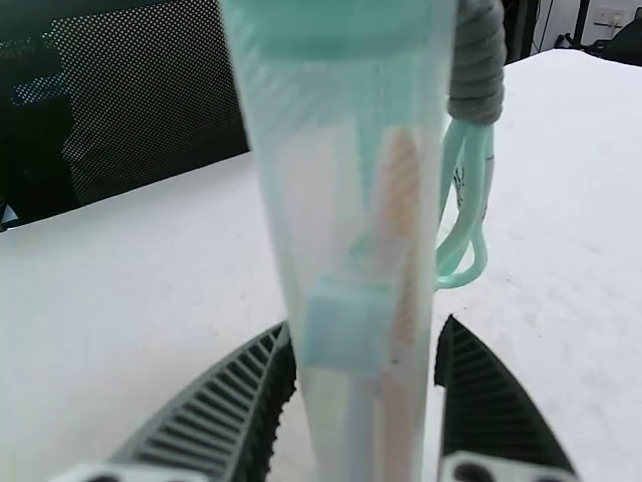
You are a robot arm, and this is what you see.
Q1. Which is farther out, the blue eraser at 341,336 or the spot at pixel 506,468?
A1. blue eraser at 341,336

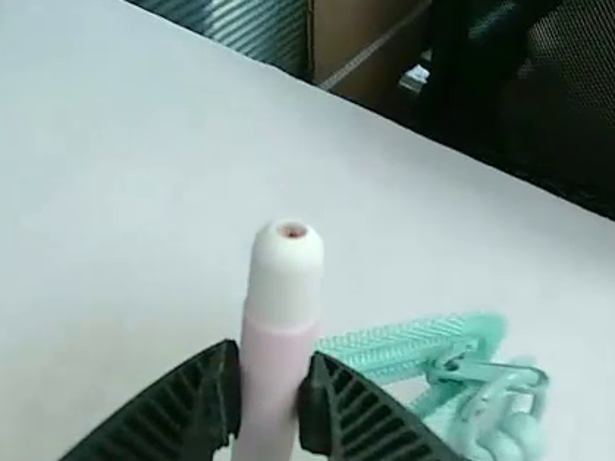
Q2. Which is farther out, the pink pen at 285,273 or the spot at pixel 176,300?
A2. spot at pixel 176,300

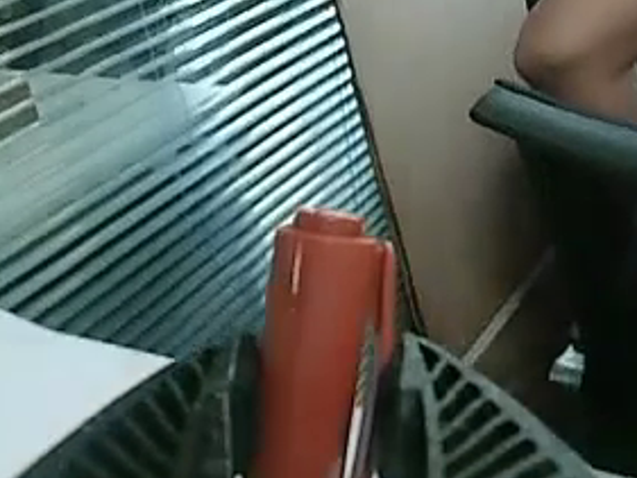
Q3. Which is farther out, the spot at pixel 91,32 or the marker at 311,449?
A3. spot at pixel 91,32

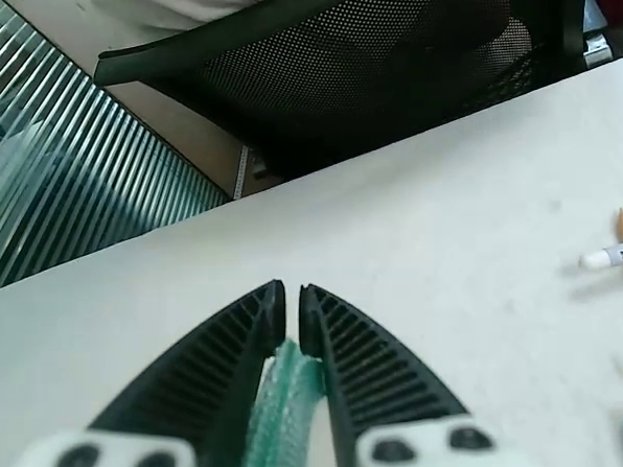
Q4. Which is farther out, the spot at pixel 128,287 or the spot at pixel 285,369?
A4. spot at pixel 128,287

